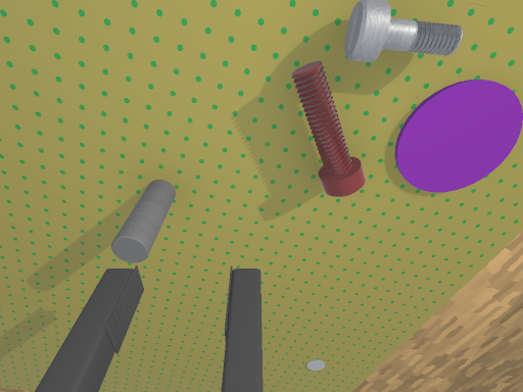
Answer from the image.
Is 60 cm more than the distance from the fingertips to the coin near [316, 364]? Yes
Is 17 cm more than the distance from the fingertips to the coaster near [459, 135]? No
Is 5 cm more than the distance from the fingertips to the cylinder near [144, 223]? No
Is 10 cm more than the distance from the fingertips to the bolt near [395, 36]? No
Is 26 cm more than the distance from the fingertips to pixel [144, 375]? No
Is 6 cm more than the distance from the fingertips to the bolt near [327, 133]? No
